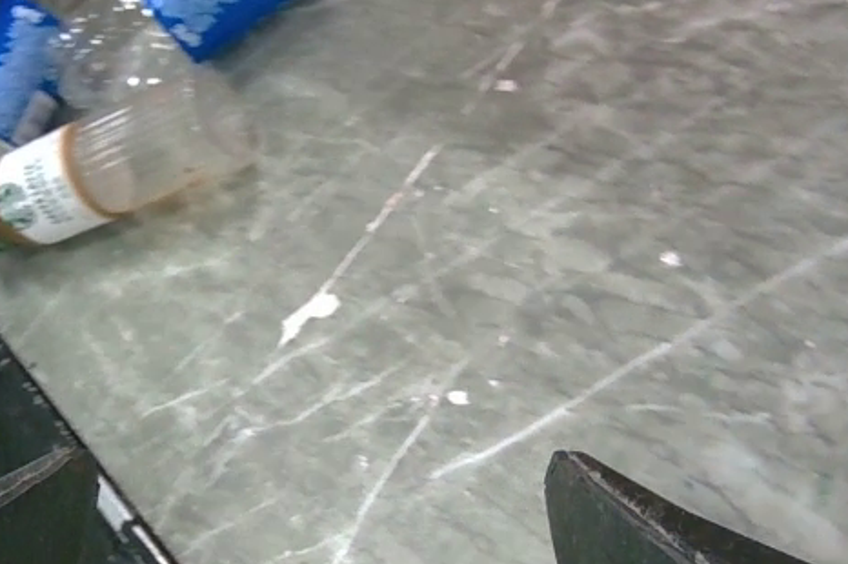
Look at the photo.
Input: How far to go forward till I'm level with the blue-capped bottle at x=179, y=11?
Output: 302 mm.
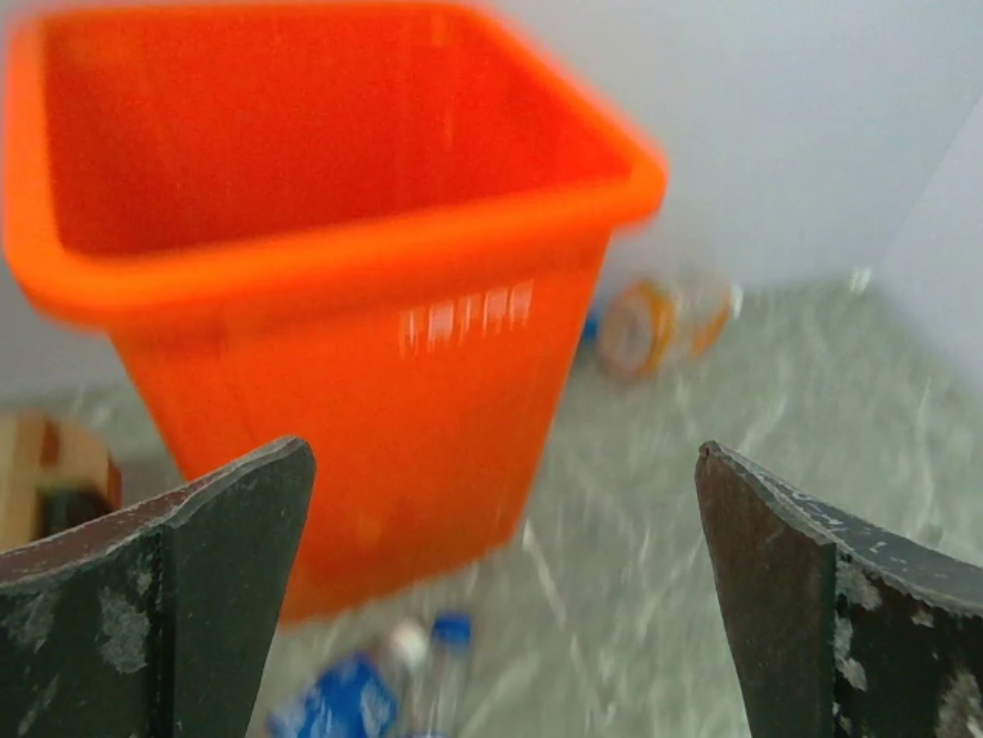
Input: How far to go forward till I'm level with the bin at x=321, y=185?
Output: 371 mm.
